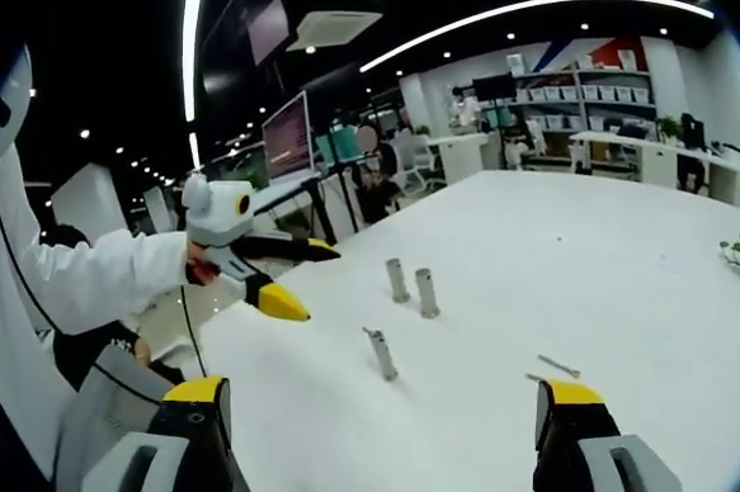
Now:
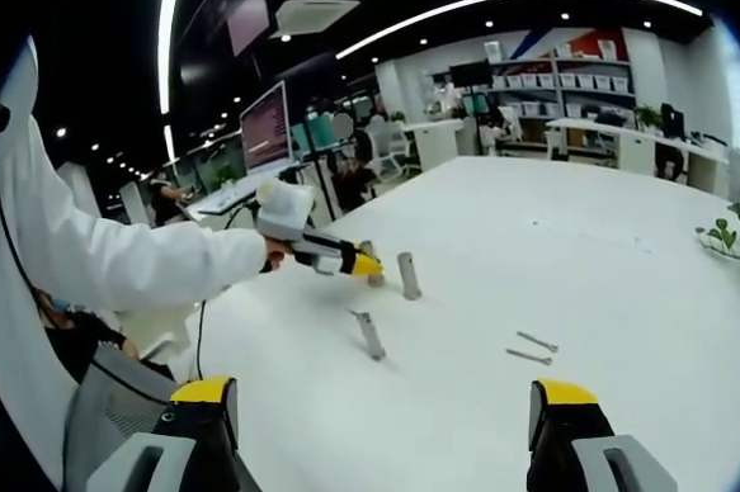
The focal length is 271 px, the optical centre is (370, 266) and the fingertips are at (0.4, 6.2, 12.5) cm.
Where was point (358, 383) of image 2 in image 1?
[368, 403]
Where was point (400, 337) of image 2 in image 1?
[414, 357]
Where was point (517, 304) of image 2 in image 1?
[537, 325]
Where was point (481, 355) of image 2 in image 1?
[498, 378]
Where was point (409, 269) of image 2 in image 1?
[427, 286]
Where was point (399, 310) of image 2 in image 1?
[415, 328]
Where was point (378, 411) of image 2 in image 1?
[386, 433]
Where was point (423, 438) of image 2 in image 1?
[431, 462]
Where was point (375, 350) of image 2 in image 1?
[387, 370]
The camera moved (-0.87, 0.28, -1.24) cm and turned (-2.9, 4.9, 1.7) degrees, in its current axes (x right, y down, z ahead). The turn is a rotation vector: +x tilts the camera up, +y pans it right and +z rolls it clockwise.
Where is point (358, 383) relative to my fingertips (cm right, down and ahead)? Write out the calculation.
Same point in image 1: (368, 403)
Lens distortion: too large to triangulate
Estimated depth ≈ 26.9 cm
Right of the camera ≈ -1.3 cm
Down from the camera ≈ 12.5 cm
From the fingertips = (right, down, depth) - fingertips = (-1.3, 12.5, 26.9) - (0.4, 6.2, 12.5) = (-1.7, 6.3, 14.4) cm
Would closing now pinch that exact spot? no
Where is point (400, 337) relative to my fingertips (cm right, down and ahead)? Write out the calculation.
Same point in image 1: (414, 357)
Lens distortion: small
With the camera's turn undone = (414, 357) rotated by (2.9, -4.9, -1.7) degrees = (392, 340)
Parallax in x = 392 - 400 = -8 px, too small to triangulate
Estimated depth ≈ 31.2 cm
Right of the camera ≈ 3.6 cm
Down from the camera ≈ 8.5 cm
From the fingertips = (right, down, depth) - fingertips = (3.6, 8.5, 31.2) - (0.4, 6.2, 12.5) = (3.2, 2.3, 18.7) cm
Would closing now pinch that exact spot? no
